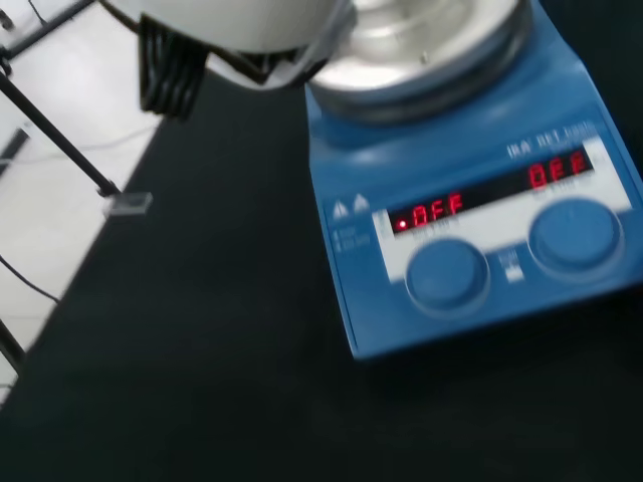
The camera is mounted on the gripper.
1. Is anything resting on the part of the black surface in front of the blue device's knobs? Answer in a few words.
No, it's empty
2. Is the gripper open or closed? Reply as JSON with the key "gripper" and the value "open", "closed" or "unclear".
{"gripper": "unclear"}
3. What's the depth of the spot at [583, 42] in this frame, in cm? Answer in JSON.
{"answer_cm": 42.2}
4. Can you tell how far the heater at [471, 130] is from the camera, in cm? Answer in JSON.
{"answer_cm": 33.5}
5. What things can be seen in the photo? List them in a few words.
blue lab device with two knobs, round metal piece, black surface, part of the gripper, black rods, cables
